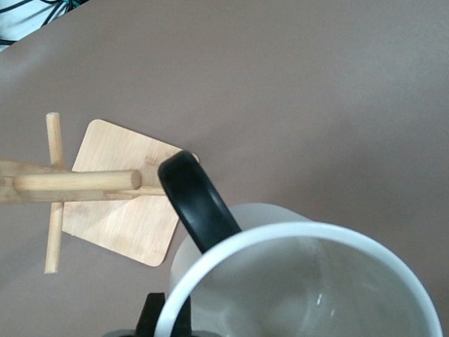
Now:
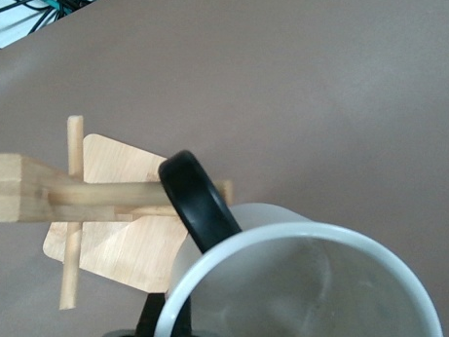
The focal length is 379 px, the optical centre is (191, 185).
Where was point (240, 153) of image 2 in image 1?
[233, 137]
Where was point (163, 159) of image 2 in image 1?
[160, 145]
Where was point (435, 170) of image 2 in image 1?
[428, 156]
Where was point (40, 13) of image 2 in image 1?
[52, 6]
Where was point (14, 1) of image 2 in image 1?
out of view
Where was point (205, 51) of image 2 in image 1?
[203, 39]
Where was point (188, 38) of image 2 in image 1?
[187, 27]
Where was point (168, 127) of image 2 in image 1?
[166, 112]
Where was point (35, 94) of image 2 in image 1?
[47, 83]
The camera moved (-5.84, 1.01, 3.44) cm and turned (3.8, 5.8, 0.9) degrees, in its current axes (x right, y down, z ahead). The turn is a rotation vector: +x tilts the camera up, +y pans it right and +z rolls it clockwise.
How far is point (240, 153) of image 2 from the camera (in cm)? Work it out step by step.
Same point in image 1: (233, 137)
Lens distortion: small
With the camera's turn undone = (233, 137) rotated by (-3.8, -5.8, -0.9) degrees = (194, 162)
Disparity in x = 194 - 240 = -46 px
Pixels from centre = 194 - 191 = 3 px
Depth = (focal length * move right - pixels from centre * move ahead) / disparity = (379 * (-5.84) - 3 * 3.44) / (-46) = (-2213.36 - 10.32) / (-46) = -2223.68 / (-46) = 48.3 cm
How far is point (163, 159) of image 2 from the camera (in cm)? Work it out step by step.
Same point in image 1: (160, 145)
Lens distortion: small
With the camera's turn undone = (160, 145) rotated by (-3.8, -5.8, -0.9) degrees = (121, 171)
Disparity in x = 121 - 163 = -42 px
Pixels from centre = 121 - 191 = -70 px
Depth = (focal length * move right - pixels from centre * move ahead) / disparity = (379 * (-5.84) - (-70) * 3.44) / (-42) = (-2213.36 - (-240.8)) / (-42) = -1972.56 / (-42) = 47.0 cm
